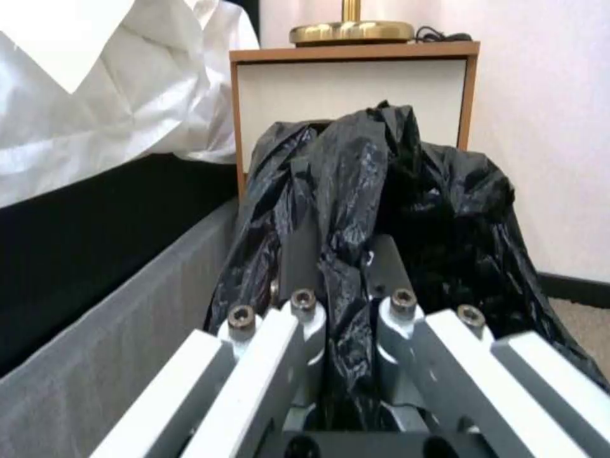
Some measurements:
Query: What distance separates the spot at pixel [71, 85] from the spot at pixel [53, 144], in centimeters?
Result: 6.9 centimeters
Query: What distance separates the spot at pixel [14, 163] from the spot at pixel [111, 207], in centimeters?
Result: 16.3 centimeters
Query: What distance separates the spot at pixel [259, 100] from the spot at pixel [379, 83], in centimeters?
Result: 20.8 centimeters
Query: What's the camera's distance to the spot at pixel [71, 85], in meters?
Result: 0.270 meters
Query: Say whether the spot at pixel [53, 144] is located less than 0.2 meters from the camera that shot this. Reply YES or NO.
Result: NO
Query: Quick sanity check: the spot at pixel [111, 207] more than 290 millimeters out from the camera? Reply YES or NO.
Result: YES
